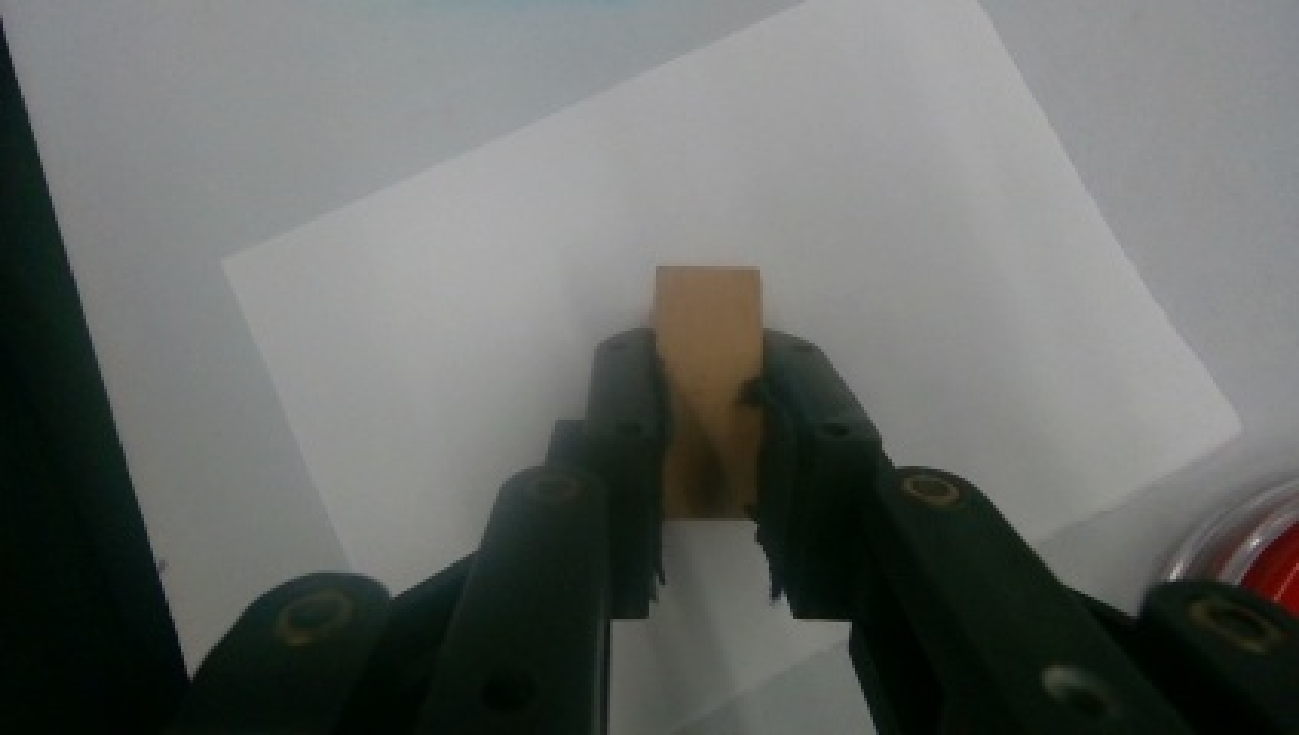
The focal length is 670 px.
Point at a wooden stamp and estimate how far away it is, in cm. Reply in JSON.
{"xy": [706, 381], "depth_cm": 9.2}
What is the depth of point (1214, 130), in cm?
12.5
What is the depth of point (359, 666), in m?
0.053
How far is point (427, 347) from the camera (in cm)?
11.5
